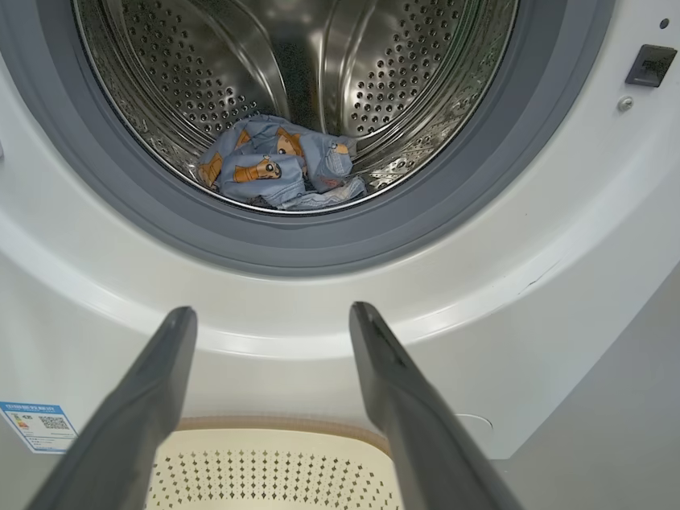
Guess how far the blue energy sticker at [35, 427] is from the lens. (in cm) 39 cm.
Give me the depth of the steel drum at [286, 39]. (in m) 0.49 m.
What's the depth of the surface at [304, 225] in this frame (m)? 0.34 m.
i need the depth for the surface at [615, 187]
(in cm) 29 cm.
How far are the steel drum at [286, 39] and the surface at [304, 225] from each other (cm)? 29 cm.
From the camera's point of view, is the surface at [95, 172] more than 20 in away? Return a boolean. False
